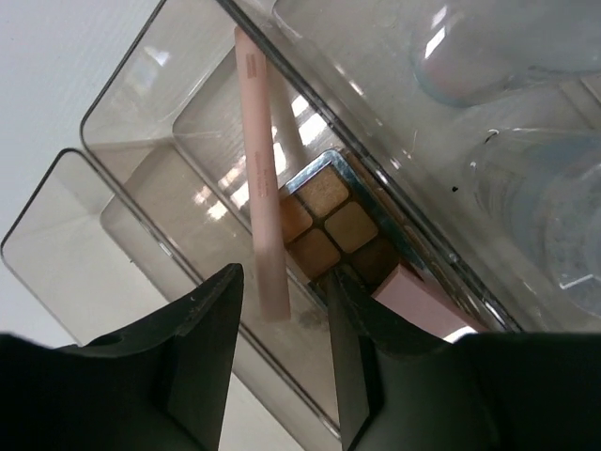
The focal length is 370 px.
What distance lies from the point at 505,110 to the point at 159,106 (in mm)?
168

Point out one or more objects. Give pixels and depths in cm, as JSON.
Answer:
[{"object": "bottle", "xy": [549, 211], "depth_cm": 8.7}, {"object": "brown eyeshadow palette", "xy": [335, 225], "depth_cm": 16.5}, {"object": "pink stick", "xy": [261, 188], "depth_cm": 14.5}]

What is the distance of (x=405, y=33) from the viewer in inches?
6.11

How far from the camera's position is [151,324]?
86mm

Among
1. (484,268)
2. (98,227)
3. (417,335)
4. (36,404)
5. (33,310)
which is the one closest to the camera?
(36,404)

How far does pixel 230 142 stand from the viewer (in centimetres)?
19.0

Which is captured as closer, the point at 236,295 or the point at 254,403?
the point at 236,295

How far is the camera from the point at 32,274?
0.258 meters

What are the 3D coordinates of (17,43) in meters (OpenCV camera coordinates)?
(-0.160, -0.107, 0.208)

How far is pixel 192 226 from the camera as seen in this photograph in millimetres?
209

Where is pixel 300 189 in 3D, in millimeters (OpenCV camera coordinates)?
(2, -19, 164)

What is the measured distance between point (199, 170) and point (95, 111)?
0.071m

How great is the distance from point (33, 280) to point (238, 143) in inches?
7.50

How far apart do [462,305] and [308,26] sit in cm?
14.1

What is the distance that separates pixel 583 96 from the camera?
14.5 cm

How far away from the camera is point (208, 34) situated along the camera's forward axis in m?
0.177

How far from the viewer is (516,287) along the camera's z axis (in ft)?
0.564

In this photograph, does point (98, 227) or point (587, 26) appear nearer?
point (587, 26)
